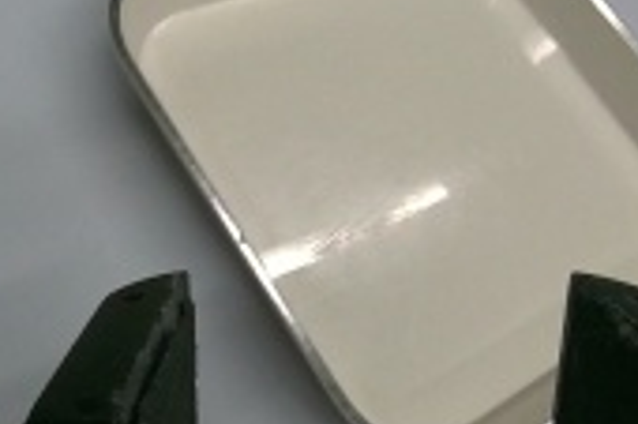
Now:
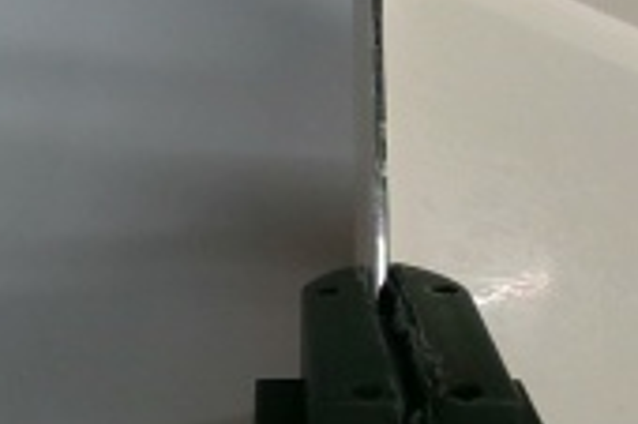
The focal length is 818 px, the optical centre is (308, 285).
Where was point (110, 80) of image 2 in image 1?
hidden
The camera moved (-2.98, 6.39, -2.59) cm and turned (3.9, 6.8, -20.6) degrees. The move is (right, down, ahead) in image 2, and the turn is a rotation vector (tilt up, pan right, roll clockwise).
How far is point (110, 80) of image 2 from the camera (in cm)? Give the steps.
In image 1: hidden, so can't triangulate
Depth ≈ 20.7 cm
